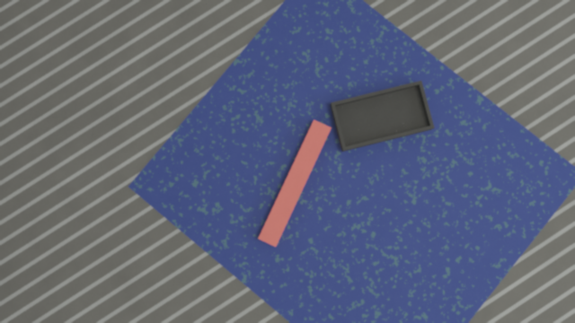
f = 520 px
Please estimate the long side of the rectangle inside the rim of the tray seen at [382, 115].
101 millimetres
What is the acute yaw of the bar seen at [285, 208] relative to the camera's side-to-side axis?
65°
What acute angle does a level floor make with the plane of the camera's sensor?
5°
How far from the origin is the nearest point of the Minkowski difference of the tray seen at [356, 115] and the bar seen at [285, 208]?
6 millimetres
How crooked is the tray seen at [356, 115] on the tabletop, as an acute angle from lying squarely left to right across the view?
14°
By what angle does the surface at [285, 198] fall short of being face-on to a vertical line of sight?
0°
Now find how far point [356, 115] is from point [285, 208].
138 millimetres
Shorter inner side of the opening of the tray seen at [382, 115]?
50 millimetres
